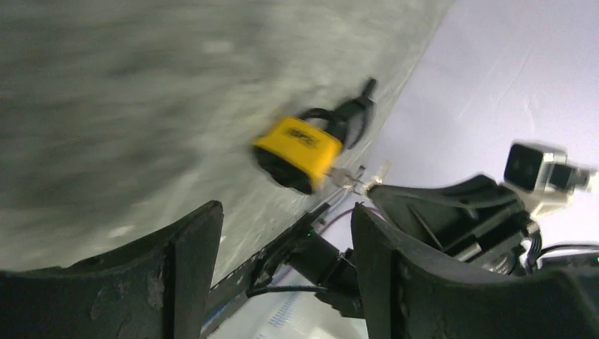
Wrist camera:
For this photo, is the surface at (569, 236) or the surface at (307, 51) closer to the camera?
The surface at (307, 51)
How much distance lies between the surface at (569, 236) and the surface at (307, 51), point to point in centimetres? No need to be exact.
61 centimetres
I'd like the distance from the camera to the surface at (445, 22). I need it in centimetres. No need to be exact.
54 centimetres
